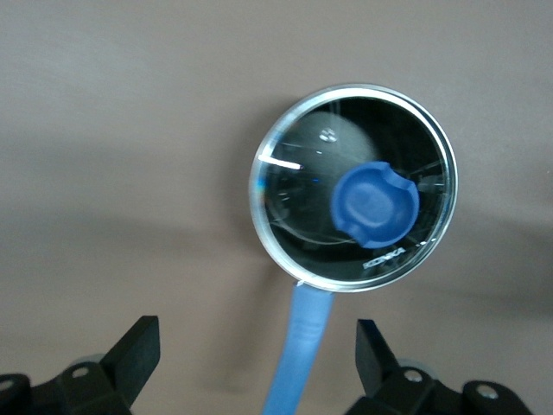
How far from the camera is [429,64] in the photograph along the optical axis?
0.340 meters

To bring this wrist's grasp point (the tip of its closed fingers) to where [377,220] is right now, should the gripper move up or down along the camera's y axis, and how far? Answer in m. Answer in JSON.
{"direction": "up", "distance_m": 0.056}

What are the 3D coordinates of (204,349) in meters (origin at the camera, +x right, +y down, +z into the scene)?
(-0.088, 0.163, 0.392)

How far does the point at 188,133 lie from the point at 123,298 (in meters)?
0.198

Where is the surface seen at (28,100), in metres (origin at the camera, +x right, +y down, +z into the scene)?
(-0.246, -0.108, 0.326)

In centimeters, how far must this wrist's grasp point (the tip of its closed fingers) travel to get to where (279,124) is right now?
17.3

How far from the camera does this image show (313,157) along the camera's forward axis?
349 mm

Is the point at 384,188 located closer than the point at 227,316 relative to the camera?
Yes

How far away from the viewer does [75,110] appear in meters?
0.330

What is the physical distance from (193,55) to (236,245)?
0.648 ft

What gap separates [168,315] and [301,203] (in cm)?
19.7

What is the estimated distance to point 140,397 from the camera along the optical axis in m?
0.400

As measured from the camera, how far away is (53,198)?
346 mm

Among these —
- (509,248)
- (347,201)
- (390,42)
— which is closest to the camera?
(347,201)

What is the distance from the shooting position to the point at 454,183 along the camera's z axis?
294mm

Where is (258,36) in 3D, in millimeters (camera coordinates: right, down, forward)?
(-20, -171, 326)

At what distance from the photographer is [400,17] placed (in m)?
0.330

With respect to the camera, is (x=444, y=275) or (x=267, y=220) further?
(x=444, y=275)

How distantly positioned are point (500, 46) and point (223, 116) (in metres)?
0.293

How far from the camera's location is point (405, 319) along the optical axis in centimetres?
39.9

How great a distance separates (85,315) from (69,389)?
325 mm

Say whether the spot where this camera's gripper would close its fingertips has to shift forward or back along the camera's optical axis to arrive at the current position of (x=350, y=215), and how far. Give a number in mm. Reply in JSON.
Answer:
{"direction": "forward", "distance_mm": 75}

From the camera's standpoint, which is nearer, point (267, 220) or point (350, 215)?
point (350, 215)

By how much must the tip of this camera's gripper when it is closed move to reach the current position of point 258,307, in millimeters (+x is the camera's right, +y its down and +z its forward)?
(-13, 48, 221)

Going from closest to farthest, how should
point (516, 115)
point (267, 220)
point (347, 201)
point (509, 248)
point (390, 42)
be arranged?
1. point (347, 201)
2. point (267, 220)
3. point (390, 42)
4. point (516, 115)
5. point (509, 248)

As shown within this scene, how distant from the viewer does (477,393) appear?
9.4 cm

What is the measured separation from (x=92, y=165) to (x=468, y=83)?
399 mm
